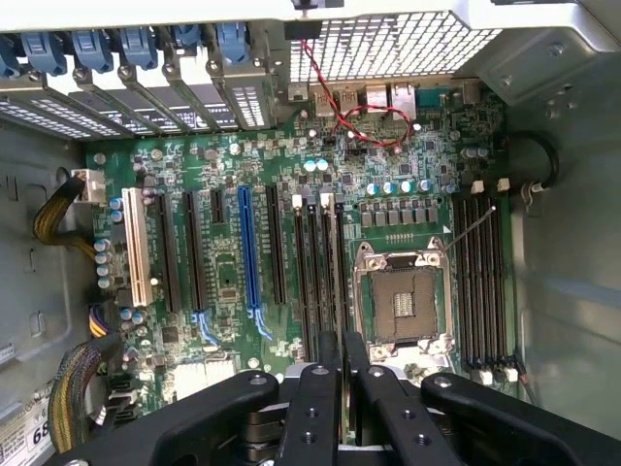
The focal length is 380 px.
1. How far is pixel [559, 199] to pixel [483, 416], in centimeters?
About 22 cm apart.
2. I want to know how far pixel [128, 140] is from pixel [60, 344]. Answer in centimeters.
It comes to 15 cm.
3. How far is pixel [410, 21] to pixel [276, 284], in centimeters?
They're about 19 cm apart.
